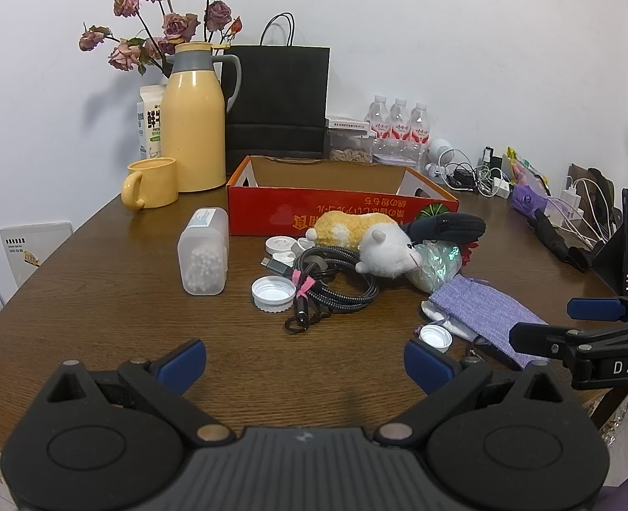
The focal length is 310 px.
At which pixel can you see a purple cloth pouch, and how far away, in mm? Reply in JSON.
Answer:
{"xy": [487, 315], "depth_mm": 270}

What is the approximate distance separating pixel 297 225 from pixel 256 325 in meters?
0.185

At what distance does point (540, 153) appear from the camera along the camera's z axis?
911 mm

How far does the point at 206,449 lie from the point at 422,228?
31.5 cm

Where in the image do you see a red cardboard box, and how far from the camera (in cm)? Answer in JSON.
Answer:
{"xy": [269, 210], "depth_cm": 40.3}

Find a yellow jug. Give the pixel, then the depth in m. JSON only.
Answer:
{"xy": [193, 123], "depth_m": 0.528}

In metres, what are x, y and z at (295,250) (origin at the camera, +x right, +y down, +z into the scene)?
(-0.020, -0.006, 0.353)

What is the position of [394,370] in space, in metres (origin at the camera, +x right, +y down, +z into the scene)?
(0.064, 0.090, 0.230)

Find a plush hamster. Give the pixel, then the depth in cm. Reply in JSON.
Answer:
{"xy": [374, 240], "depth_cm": 29.6}

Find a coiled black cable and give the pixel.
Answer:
(332, 278)

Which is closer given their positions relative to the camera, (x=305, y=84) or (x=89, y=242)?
(x=89, y=242)

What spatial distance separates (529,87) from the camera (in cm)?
78.9

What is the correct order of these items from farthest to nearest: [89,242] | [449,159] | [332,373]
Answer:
[449,159] > [89,242] > [332,373]

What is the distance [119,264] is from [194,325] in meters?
0.166

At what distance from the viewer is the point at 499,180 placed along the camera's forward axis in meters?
0.842

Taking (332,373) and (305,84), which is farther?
(305,84)

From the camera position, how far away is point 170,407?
0.065 meters

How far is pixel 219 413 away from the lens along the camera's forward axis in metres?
0.183

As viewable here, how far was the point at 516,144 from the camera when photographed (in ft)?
2.914

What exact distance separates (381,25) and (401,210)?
0.644 metres

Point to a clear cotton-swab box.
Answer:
[204, 257]

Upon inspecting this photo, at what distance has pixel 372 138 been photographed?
0.716m

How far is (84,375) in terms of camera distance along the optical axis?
0.070 metres
